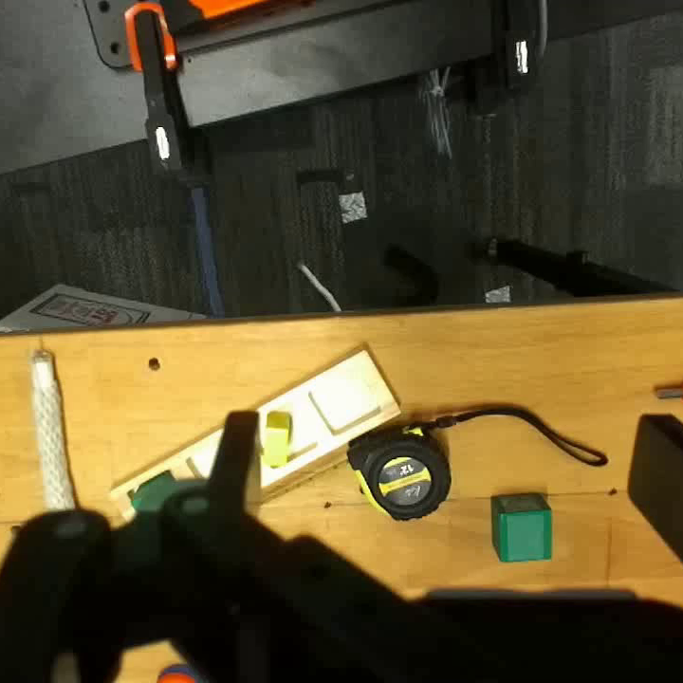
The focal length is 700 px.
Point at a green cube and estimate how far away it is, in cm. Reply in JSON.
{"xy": [520, 510], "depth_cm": 48.6}
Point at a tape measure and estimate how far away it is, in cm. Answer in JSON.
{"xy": [397, 456], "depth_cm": 46.7}
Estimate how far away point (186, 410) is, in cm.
49.7
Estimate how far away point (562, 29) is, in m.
0.450
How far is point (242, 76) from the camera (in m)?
0.462
